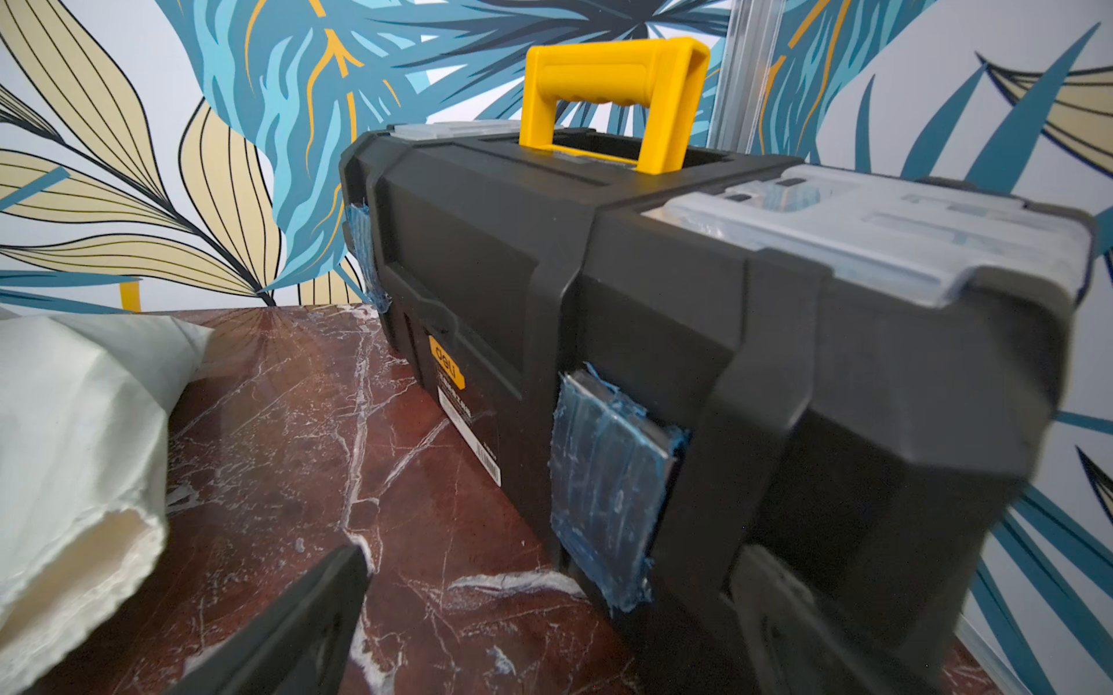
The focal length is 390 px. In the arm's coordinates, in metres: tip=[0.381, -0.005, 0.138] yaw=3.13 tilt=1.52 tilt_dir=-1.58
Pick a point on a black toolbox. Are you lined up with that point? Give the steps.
Black toolbox: at (663, 300)
Spot straight below the gripper: below the image
Offset right in the image ≈ 0.032 m
Offset up in the image ≈ 0.042 m
Image right, in the arm's axes = (cos(yaw), sin(yaw)) = (cos(3.13), sin(3.13)) = (-1.000, 0.012)
Image up, in the arm's axes = (-sin(yaw), cos(yaw)) = (-0.012, -1.000)
Move = offset right · image right + offset up · image up = 0.032 · (-1.000, 0.012) + 0.042 · (-0.012, -1.000) = (-0.033, -0.042) m
Goal = tip + move = (0.381, -0.005) + (-0.033, -0.042) = (0.348, -0.047) m
Distance to move = √((-0.033)² + (-0.042)²) = 0.053 m
Lined up (within 0.02 m)? 0.053 ≥ 0.02, so no
